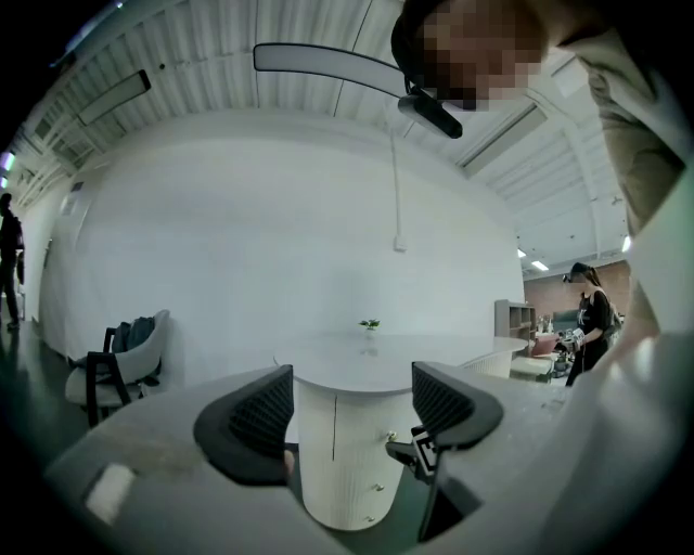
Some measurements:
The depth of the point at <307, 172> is 92.9 cm.
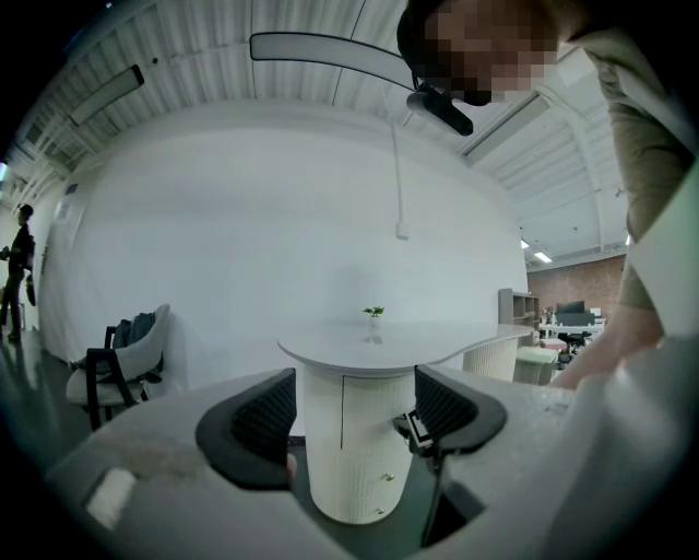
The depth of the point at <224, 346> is 65.4 cm.
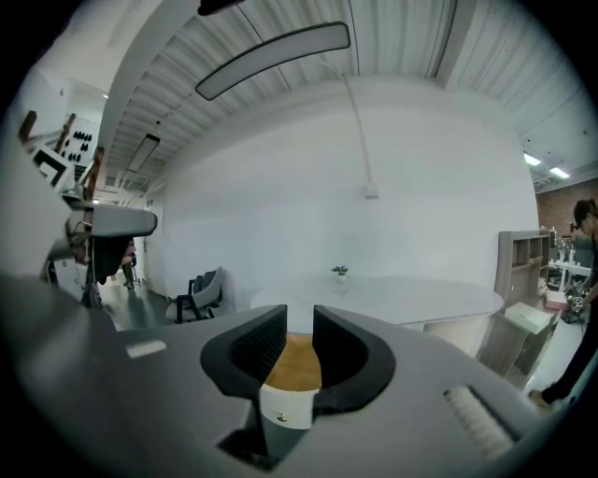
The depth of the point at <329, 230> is 93.7 cm.
